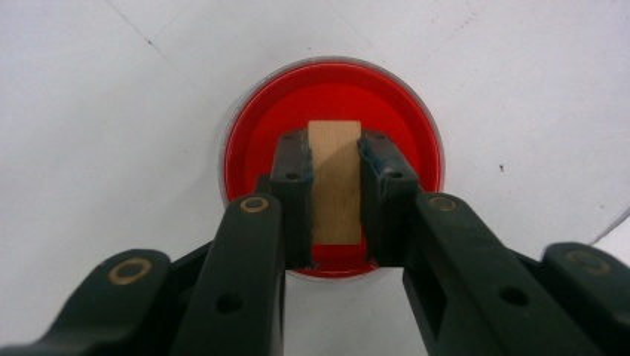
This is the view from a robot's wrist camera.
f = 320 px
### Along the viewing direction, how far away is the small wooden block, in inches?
4.0

